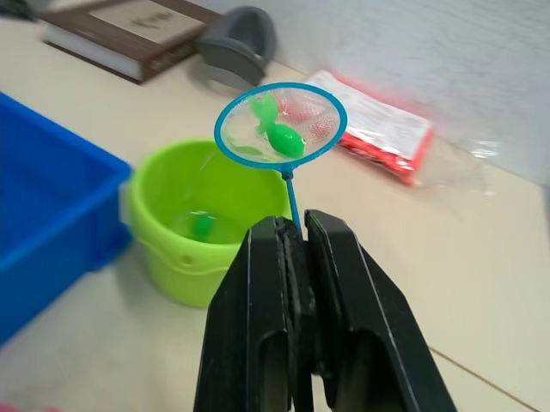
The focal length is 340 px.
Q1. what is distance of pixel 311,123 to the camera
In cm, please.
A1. 18.9

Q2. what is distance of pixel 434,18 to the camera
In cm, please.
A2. 46.2

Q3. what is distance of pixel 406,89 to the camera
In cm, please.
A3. 52.6

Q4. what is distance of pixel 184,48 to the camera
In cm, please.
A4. 51.4

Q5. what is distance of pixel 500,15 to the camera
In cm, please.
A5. 43.0

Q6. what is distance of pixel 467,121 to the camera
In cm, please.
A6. 51.0

